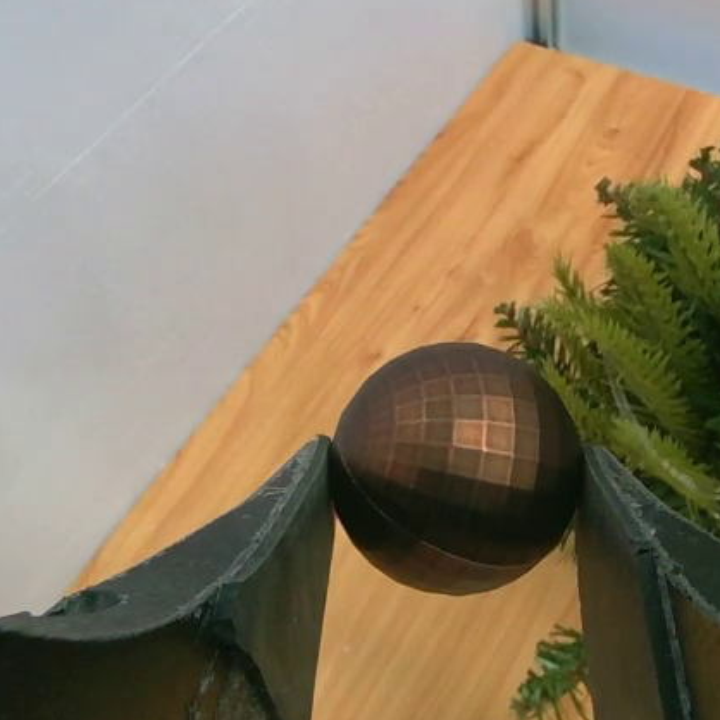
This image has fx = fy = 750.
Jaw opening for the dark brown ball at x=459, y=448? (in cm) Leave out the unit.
4.4
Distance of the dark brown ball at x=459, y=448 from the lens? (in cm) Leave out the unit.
12.5
